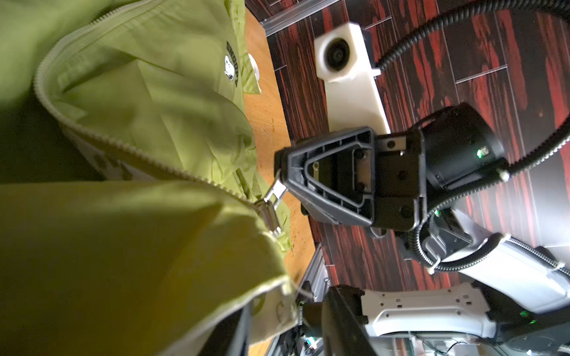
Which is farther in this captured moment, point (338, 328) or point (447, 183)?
point (447, 183)

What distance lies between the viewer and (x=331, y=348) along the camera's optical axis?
81mm

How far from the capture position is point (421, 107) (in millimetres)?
630

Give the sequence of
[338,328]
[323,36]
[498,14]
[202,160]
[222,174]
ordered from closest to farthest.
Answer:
[338,328] → [323,36] → [202,160] → [222,174] → [498,14]

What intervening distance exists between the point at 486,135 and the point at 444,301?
33.4cm

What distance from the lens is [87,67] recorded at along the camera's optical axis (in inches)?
6.40

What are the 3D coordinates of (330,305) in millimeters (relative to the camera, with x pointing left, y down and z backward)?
(-18, 47, -86)

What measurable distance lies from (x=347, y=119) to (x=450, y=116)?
8.9 cm

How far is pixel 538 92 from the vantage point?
0.54 metres

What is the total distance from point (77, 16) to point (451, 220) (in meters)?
0.37

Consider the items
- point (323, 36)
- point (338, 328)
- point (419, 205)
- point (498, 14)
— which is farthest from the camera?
point (498, 14)

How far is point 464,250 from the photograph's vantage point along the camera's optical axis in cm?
23.5

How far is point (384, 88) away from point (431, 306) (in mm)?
541

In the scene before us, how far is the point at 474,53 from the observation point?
57.6 cm

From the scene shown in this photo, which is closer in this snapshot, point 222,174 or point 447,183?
point 447,183

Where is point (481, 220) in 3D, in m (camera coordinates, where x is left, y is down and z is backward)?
(-0.556, 0.112, -0.615)

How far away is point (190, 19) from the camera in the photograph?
257 millimetres

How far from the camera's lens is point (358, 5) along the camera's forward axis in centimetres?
65.8

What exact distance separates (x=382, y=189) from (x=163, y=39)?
9.94 inches

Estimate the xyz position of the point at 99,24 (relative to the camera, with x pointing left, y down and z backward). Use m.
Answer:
(0.146, -0.113, -0.171)

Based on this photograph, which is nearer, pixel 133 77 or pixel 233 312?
pixel 233 312

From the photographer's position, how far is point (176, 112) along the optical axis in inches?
8.31
